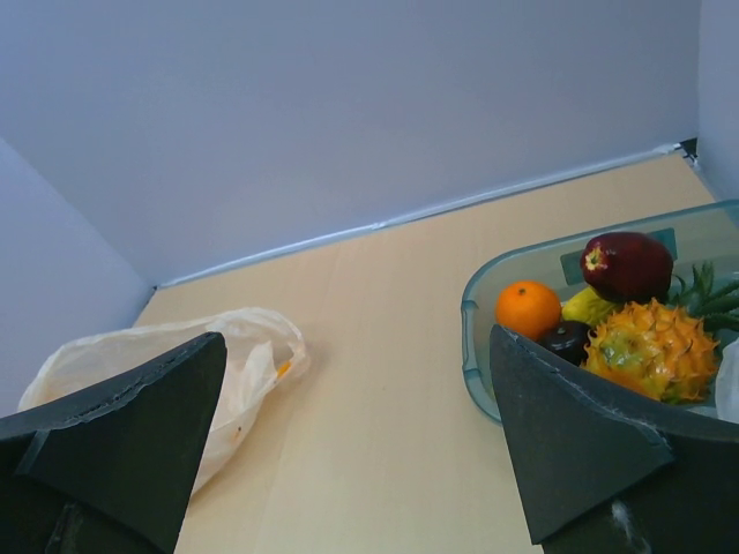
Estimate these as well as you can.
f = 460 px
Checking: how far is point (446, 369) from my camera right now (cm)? 57.8
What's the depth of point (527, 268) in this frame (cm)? 55.7
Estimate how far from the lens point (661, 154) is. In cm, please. 72.5
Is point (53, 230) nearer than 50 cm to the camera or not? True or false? false
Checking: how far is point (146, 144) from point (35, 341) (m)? 0.447
